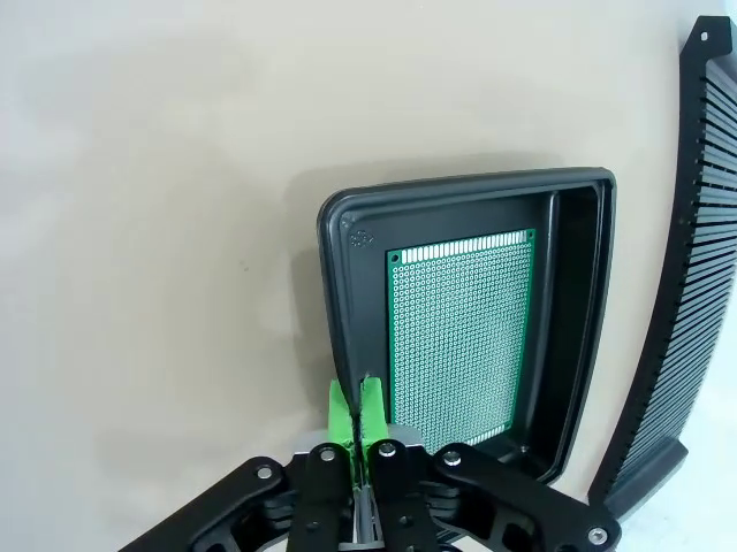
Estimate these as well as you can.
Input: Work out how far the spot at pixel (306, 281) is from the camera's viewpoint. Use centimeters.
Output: 14.5 centimeters
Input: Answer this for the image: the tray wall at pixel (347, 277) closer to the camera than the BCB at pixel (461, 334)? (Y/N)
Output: Y
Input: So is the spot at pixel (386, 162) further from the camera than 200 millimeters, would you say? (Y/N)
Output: N
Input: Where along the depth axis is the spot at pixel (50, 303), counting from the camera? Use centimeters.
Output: 10.7 centimeters
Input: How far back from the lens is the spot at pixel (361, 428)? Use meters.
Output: 0.127 meters
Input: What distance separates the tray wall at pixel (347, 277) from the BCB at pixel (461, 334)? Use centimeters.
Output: 7.5 centimeters
